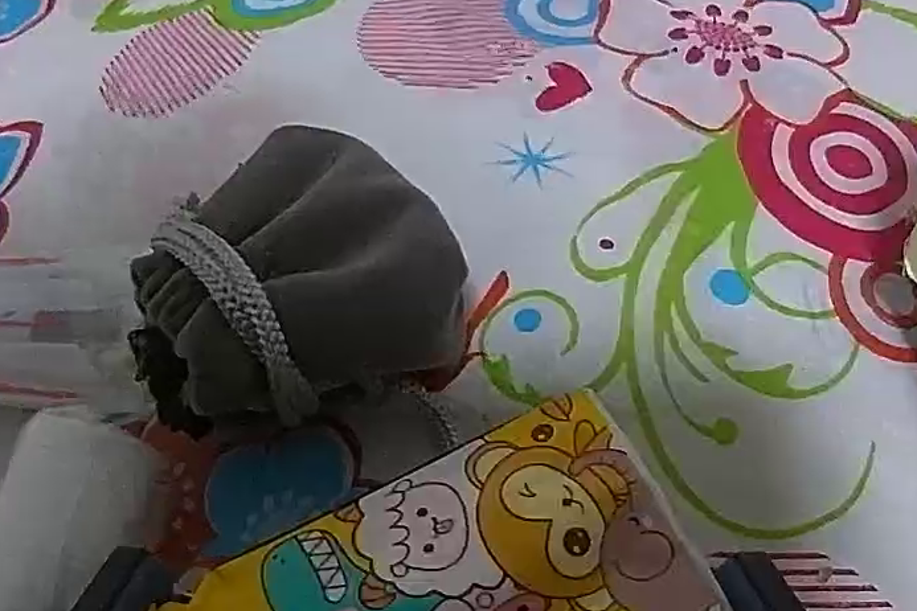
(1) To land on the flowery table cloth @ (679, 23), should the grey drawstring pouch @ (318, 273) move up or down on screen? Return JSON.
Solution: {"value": "up"}
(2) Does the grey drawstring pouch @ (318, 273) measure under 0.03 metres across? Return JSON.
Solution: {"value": false}
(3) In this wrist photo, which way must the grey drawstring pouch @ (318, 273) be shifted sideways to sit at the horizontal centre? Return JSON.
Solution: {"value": "right"}
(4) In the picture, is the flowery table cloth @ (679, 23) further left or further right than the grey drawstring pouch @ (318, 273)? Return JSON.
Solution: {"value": "right"}
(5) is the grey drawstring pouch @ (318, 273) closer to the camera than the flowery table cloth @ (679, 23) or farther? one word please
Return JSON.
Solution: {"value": "closer"}
